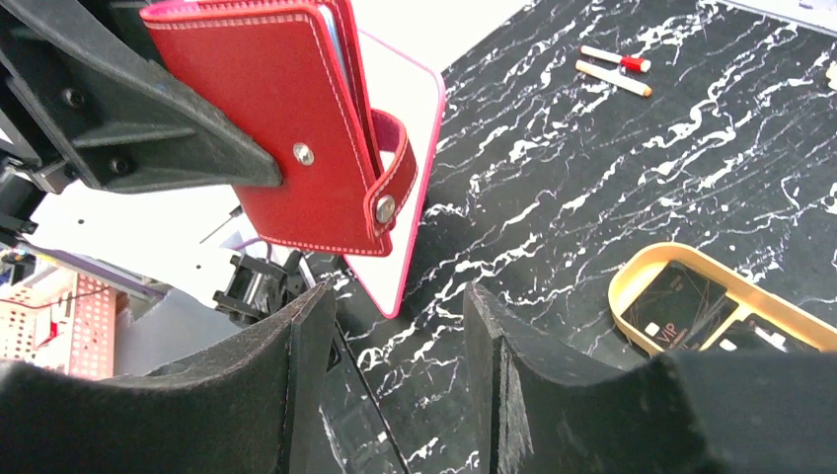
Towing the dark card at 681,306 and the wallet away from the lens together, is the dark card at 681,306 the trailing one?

No

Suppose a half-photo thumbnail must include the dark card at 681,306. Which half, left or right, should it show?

Right

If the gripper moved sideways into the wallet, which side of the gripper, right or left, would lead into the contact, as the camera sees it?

Left

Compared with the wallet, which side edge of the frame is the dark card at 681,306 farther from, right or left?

Left

